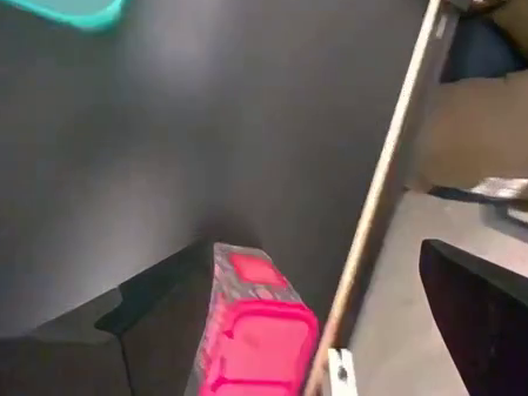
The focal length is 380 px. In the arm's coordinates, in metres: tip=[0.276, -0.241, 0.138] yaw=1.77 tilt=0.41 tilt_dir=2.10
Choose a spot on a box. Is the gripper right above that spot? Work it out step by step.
Box: pixel (256, 324)
Spot straight below the gripper: (216, 174)
Offset right in the picture ≈ -0.002 m
Offset up in the picture ≈ -0.056 m
Picture right, in the arm's axes = (cos(yaw), sin(yaw)) = (cos(1.77), sin(1.77)) = (-0.198, 0.980)
Picture up, in the arm's axes = (-sin(yaw), cos(yaw)) = (-0.980, -0.198)
Move = offset right * picture right + offset up * picture up = -0.002 * (-0.198, 0.980) + (-0.056) * (-0.980, -0.198) = (0.055, 0.009) m
New position = tip + move = (0.276, -0.241) + (0.055, 0.009) = (0.331, -0.232) m
Length of the move = sqrt(0.055^2 + 0.009^2) = 0.056 m
Lined up (within 0.02 m)? 0.056 >= 0.02, so no
